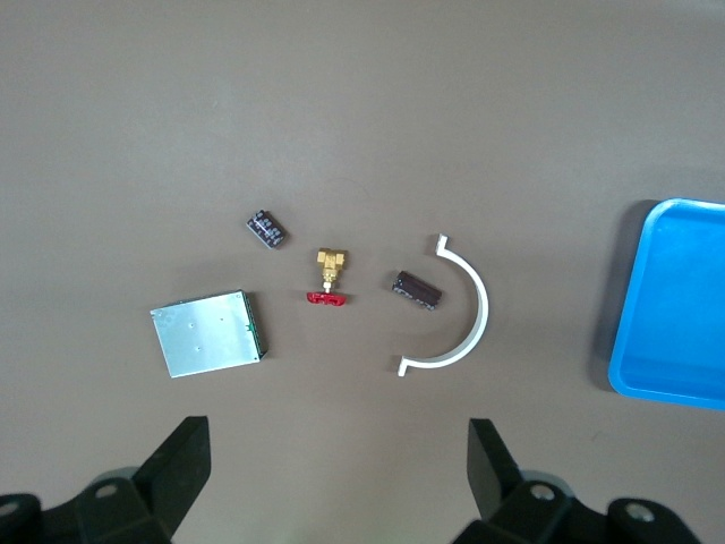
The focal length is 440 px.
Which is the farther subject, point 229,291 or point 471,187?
point 229,291

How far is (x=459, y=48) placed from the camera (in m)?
0.545

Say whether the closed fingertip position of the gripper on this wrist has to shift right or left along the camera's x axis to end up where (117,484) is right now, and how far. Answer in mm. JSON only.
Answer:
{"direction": "left", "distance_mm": 51}

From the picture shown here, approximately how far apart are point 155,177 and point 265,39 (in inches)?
9.15

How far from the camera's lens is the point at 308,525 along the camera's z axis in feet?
2.199

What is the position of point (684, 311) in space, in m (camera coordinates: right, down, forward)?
(0.429, 0.046, 0.585)

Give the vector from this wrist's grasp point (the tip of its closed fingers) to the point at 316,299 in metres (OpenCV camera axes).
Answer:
(-0.054, -0.033, 0.405)

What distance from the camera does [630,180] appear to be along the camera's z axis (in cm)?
56.2

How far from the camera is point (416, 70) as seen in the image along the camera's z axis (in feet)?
1.811

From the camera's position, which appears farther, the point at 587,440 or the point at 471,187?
the point at 587,440

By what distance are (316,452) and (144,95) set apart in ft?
1.803

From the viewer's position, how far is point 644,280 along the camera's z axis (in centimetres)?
58.0

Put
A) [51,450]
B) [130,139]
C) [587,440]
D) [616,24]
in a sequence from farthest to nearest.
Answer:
[51,450] → [587,440] → [130,139] → [616,24]

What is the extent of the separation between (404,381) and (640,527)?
54.1 cm

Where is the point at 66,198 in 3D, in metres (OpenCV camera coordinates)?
(-0.414, -0.108, 0.601)

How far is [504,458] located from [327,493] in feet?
2.008

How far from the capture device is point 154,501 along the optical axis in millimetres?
114

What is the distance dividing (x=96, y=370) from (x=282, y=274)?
31.8 cm

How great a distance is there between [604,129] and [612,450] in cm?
44.5

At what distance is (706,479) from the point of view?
24.66 inches

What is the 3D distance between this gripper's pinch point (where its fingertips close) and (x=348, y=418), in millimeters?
495

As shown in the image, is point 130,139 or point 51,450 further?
point 51,450

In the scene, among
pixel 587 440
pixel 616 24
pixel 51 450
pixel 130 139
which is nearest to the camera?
pixel 616 24

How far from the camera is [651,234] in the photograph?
541 millimetres

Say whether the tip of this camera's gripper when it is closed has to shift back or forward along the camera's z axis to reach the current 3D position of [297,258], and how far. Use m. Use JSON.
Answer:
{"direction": "forward", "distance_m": 0.437}

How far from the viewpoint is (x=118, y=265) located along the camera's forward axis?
2.016 feet

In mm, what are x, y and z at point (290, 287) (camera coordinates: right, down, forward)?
(-104, 14, 608)
